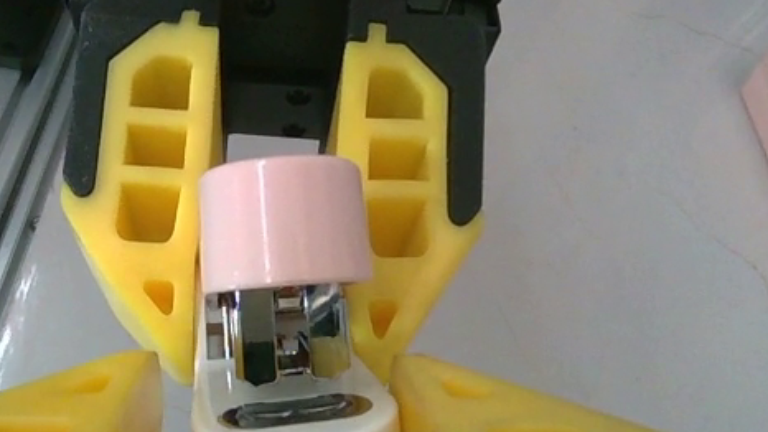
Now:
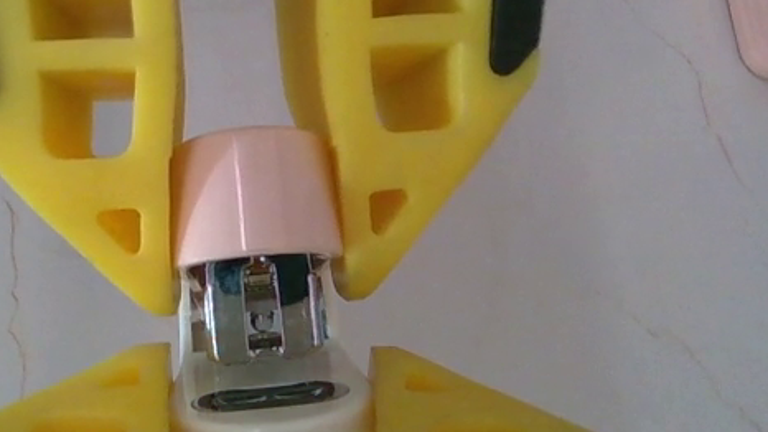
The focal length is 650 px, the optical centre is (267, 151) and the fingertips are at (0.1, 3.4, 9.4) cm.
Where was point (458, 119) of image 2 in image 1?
[430, 251]
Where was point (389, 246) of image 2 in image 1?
[388, 344]
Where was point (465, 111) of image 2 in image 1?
[434, 246]
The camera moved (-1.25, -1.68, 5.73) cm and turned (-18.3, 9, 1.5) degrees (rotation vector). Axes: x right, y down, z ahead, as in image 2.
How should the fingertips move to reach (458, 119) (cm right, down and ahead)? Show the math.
In image 1: (430, 251)
Lens distortion: small
Without the rotation = (430, 251) rotated by (18.3, -9, -1.5) degrees = (324, 38)
Disparity in x = 324 − 458 = -134 px
Pixels from centre = 324 − 267 = 57 px
Depth = (focal length × move right − pixels from centre × move ahead) ÷ disparity = (650 × (-1.25) − 57 × 5.73) ÷ (-134) = (-812.5 − 326.61) ÷ (-134) = -1139.11 ÷ (-134) = 8.5 cm
Right of the camera = (x − centre x) × depth ÷ focal length = (458 − 267) × 8.5 ÷ 650 = 2.5 cm
Down from the camera = (y − centre y) × depth ÷ focal length = (119 − 151) × 8.5 ÷ 650 = -0.4 cm
From the fingertips = (right, down, depth) − fingertips = (2.5, -0.4, 8.5) − (0.1, 3.4, 9.4) = (2.4, -3.8, -0.9) cm
Would the fingertips close on that exact spot? no
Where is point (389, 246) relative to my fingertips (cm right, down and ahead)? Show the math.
In image 1: (388, 344)
Lens distortion: small
Without the rotation = (388, 344) rotated by (18.3, -9, -1.5) degrees = (283, 128)
Disparity in y = 128 − 246 = -118 px
Pixels from centre = 128 − 151 = -23 px
Depth = (focal length × move down − pixels from centre × move ahead) ÷ disparity = (650 × (-1.68) − (-23) × 5.73) ÷ (-118) = (-1092 − (-131.79)) ÷ (-118) = -960.21 ÷ (-118) = 8.1 cm
Right of the camera = (x − centre x) × depth ÷ focal length = (389 − 267) × 8.1 ÷ 650 = 1.5 cm
Down from the camera = (y − centre y) × depth ÷ focal length = (246 − 151) × 8.1 ÷ 650 = 1.2 cm
From the fingertips = (right, down, depth) − fingertips = (1.5, 1.2, 8.1) − (0.1, 3.4, 9.4) = (1.4, -2.2, -1.3) cm
Would the fingertips close on that exact spot? no
